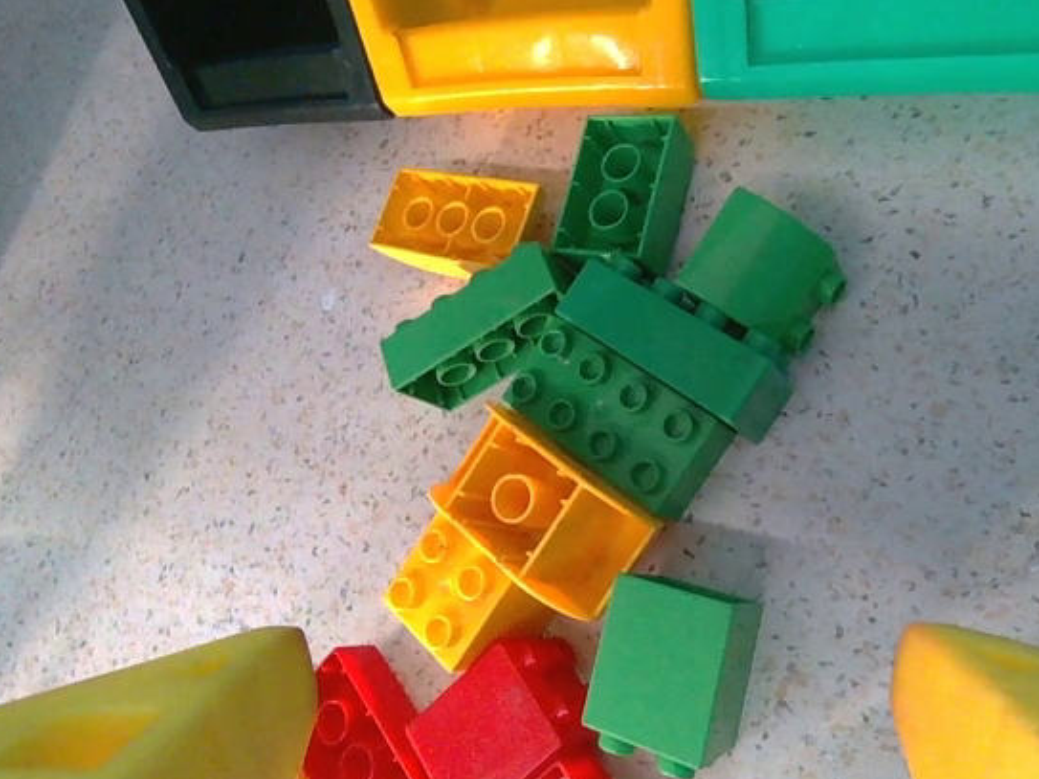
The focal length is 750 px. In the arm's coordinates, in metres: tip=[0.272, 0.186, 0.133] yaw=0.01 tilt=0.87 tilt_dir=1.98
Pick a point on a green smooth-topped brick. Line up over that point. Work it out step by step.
Green smooth-topped brick: at (674, 657)
Spot straight below the gripper: (792, 649)
Gap right in the image ≈ -0.022 m
Gap up in the image ≈ -0.002 m
Image right, in the arm's axes = (cos(yaw), sin(yaw)) = (cos(0.01), sin(0.01)) = (1.000, 0.010)
Image up, in the arm's axes = (-sin(yaw), cos(yaw)) = (-0.010, 1.000)
Move = gap right * image right + gap up * image up = -0.022 * (1.000, 0.010) + (-0.002) * (-0.010, 1.000) = (-0.022, -0.002) m
Goal = tip + move = (0.272, 0.186) + (-0.022, -0.002) = (0.250, 0.184) m
Distance to move = sqrt((-0.022)^2 + (-0.002)^2) = 0.022 m
Already lined up (within 0.02 m)? 0.022 >= 0.02, so no
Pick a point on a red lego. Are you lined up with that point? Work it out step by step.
Red lego: at (492, 734)
Spot straight below the gripper: (792, 649)
Gap right in the image ≈ -0.072 m
Gap up in the image ≈ -0.020 m
Image right, in the arm's axes = (cos(yaw), sin(yaw)) = (cos(0.01), sin(0.01)) = (1.000, 0.010)
Image up, in the arm's axes = (-sin(yaw), cos(yaw)) = (-0.010, 1.000)
Move = gap right * image right + gap up * image up = -0.072 * (1.000, 0.010) + (-0.020) * (-0.010, 1.000) = (-0.072, -0.021) m
Goal = tip + move = (0.272, 0.186) + (-0.072, -0.021) = (0.200, 0.165) m
Distance to move = sqrt((-0.072)^2 + (-0.021)^2) = 0.075 m
Lined up (within 0.02 m)? 0.075 >= 0.02, so no
